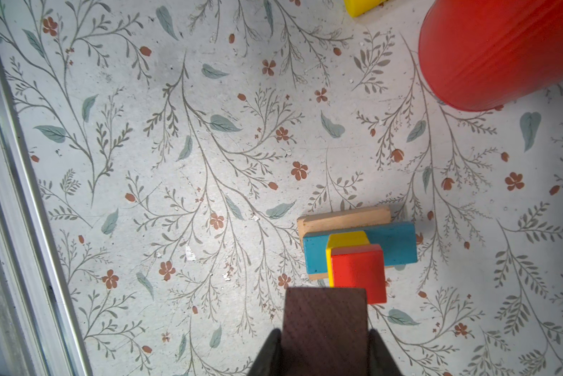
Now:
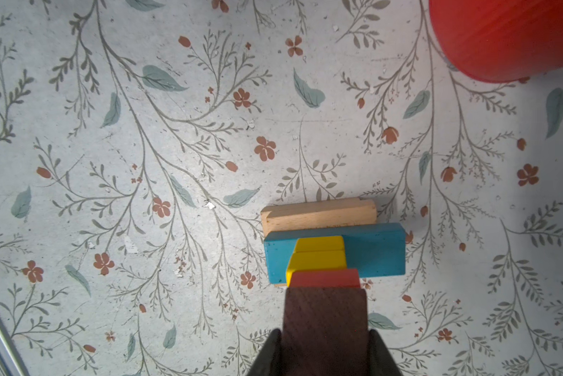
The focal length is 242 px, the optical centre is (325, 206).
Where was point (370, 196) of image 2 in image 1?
[384, 204]
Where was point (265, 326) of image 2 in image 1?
hidden
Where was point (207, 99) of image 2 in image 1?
[256, 136]
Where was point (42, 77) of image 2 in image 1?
[138, 127]
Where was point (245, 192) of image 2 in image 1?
[283, 205]
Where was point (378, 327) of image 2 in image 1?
[398, 323]
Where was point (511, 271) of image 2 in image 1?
[513, 266]
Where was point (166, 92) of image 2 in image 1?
[226, 132]
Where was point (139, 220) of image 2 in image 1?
[198, 232]
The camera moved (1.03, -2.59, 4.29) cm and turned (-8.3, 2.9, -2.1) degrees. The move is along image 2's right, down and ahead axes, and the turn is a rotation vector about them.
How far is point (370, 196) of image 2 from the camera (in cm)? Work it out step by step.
In image 1: (384, 204)
Lens distortion: small
Corrected for the turn = (384, 204) rotated by (8.3, -2.9, 2.1) degrees = (372, 171)
Parallax in y = 171 - 196 = -25 px
Pixels from centre = 171 - 206 = -35 px
Depth = (focal length × move down - pixels from centre × move ahead) / parallax = (242 × (-2.59) - (-35) × 4.29) / (-25) = (-626.78 - (-150.15)) / (-25) = -476.63 / (-25) = 19.1 cm
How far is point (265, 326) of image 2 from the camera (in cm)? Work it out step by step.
In image 1: hidden, so can't triangulate
Depth by eye ≈ 21.9 cm
